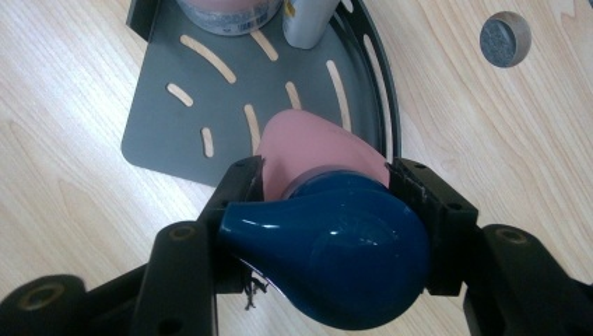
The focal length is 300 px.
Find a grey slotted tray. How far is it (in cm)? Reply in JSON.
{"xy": [183, 142], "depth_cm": 25.6}
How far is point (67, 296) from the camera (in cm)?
5.5
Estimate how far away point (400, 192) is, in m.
0.105
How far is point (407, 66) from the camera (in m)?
0.269
